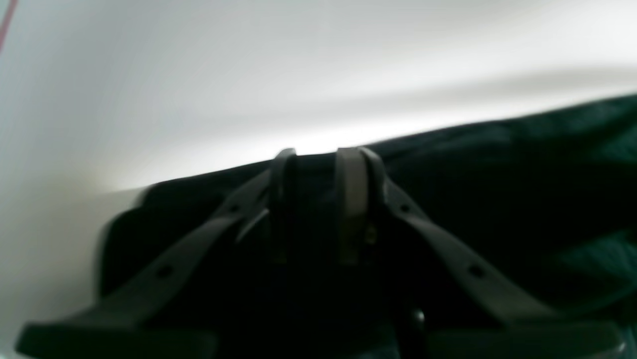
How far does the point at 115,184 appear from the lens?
0.638ft

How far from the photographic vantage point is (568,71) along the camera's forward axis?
0.156 metres

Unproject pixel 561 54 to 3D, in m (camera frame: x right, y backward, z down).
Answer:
(0.141, -0.158, -0.076)

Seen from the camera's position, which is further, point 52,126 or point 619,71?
point 52,126

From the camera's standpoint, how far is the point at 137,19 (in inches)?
8.31

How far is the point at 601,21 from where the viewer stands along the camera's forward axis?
156 millimetres

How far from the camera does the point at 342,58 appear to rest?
178 mm

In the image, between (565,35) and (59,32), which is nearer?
(565,35)

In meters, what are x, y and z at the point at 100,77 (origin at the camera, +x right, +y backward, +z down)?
(-0.174, -0.208, -0.082)

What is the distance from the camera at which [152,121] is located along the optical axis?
0.643ft

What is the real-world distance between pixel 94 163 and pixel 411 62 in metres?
0.236

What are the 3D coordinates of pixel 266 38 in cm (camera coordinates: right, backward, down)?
(-4.0, -19.0, -10.1)

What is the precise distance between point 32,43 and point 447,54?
0.333 meters

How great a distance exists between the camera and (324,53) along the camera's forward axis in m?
0.181

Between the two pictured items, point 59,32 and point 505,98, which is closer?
point 505,98

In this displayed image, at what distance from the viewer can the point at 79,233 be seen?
0.194 m

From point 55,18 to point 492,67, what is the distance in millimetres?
345

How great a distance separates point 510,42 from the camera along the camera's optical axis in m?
0.162

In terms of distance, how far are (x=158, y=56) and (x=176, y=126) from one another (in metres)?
0.060

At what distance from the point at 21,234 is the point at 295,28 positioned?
0.841ft

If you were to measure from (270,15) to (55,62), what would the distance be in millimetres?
185
